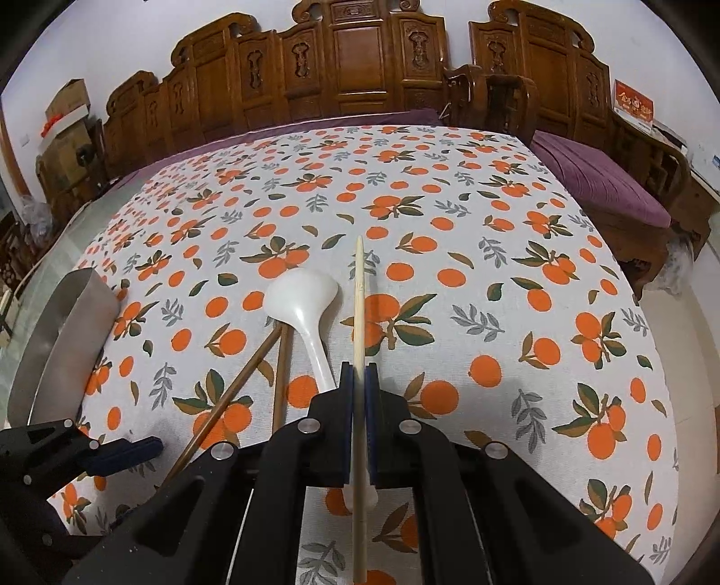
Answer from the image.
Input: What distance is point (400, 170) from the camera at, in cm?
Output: 31.8 centimetres
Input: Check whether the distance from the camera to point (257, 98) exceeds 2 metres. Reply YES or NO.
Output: NO
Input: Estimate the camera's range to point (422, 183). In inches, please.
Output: 11.5 inches
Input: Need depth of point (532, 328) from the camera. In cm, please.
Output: 16.4 centimetres
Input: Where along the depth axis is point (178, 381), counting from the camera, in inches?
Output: 6.5 inches
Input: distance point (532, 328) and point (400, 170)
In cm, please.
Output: 24.9 centimetres
